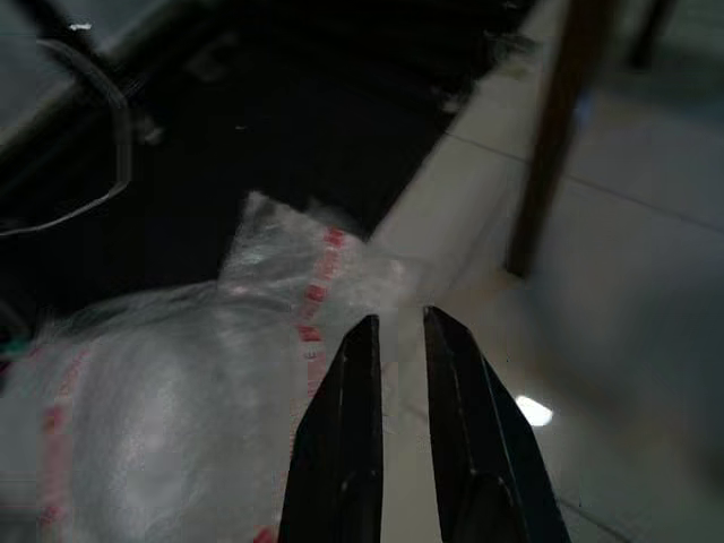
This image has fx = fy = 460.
In terms of distance to the camera, between the spot at (632, 523) and the spot at (423, 154) the larger belongs to the spot at (423, 154).
In terms of distance to the camera, between the spot at (72, 483) and the spot at (379, 283) the larger belongs to the spot at (379, 283).
In terms of distance to the camera, between the spot at (15, 371) and the spot at (455, 242) the larger belongs to the spot at (455, 242).
The z-distance from the camera to the spot at (503, 294) is 871 millimetres.
Taking depth into account, the spot at (632, 523) and the spot at (503, 294) are 410 millimetres apart.
